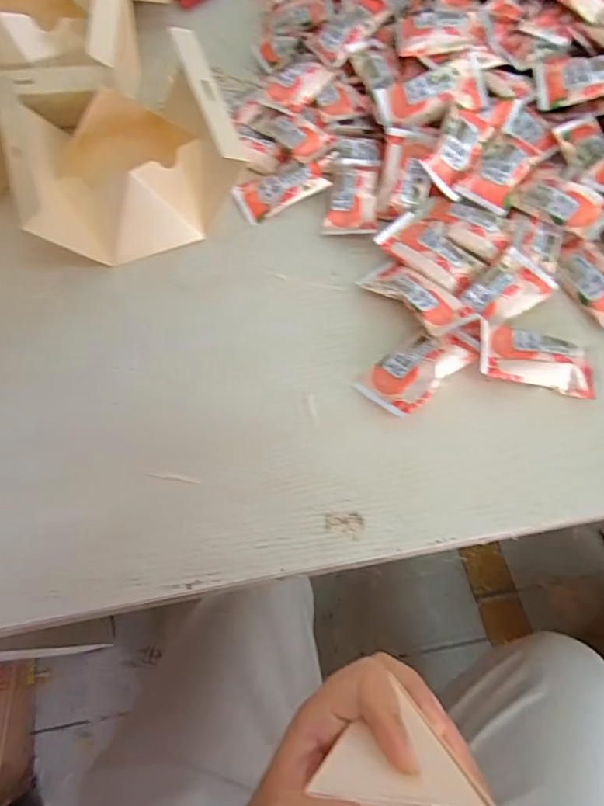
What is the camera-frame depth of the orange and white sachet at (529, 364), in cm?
31.4
